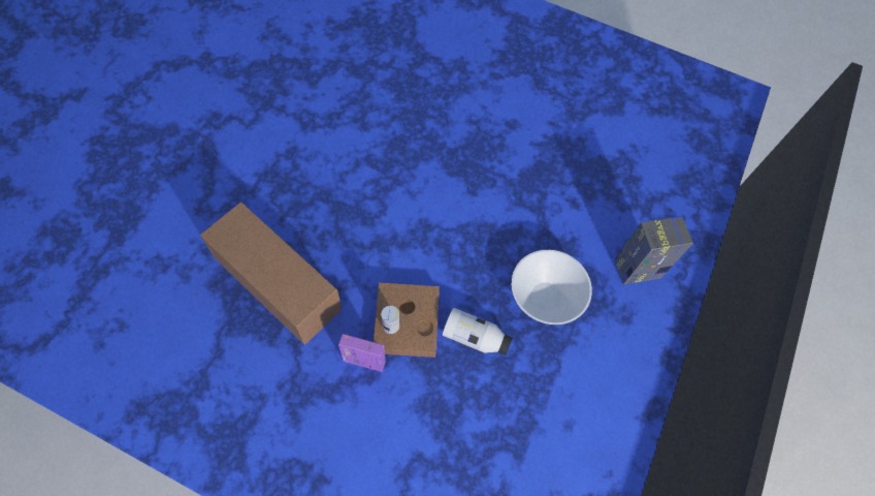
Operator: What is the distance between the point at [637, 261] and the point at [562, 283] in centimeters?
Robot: 12.3 cm.
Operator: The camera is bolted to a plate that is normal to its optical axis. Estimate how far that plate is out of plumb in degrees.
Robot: 64°.
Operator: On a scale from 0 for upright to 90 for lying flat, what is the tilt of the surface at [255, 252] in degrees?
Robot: 90°.
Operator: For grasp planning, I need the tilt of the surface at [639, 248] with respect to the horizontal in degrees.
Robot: 90°.
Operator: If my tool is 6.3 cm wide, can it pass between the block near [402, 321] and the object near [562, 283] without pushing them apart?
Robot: Yes.
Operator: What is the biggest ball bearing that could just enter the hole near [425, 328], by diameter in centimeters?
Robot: 2.6 cm.
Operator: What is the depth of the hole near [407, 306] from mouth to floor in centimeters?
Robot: 1.4 cm.
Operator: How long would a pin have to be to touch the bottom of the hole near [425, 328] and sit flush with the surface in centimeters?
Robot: 0.5 cm.
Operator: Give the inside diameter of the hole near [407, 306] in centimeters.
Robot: 2.5 cm.
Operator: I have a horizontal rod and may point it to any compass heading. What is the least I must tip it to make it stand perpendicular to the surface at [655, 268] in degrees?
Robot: 0°.
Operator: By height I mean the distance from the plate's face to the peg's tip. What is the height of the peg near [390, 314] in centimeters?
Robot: 5.1 cm.
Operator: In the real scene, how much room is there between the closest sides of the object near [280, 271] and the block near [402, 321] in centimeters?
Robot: 5.6 cm.
